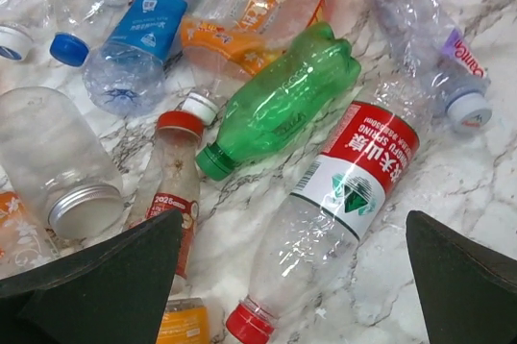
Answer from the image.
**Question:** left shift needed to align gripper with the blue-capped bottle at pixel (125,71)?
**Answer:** yes

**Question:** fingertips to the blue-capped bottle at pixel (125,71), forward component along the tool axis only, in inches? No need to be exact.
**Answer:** roughly 8 in

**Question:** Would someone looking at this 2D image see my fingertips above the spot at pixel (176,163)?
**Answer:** no

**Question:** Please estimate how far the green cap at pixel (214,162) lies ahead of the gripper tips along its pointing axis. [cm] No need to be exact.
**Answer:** roughly 13 cm

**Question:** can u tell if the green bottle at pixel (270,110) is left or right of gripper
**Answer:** left

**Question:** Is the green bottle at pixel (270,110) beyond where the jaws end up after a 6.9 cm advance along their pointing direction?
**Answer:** yes

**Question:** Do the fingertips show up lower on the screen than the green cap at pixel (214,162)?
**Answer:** yes

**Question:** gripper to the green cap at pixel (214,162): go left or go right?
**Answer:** left

